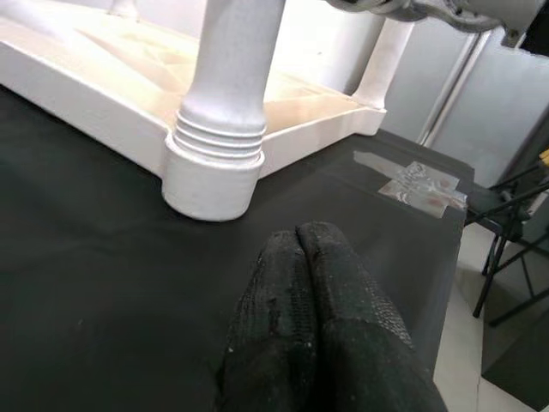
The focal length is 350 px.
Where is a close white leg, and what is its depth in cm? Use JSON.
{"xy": [214, 154], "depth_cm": 18.1}
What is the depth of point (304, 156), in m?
0.355
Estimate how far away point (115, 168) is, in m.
0.224
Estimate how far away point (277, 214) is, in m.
0.240
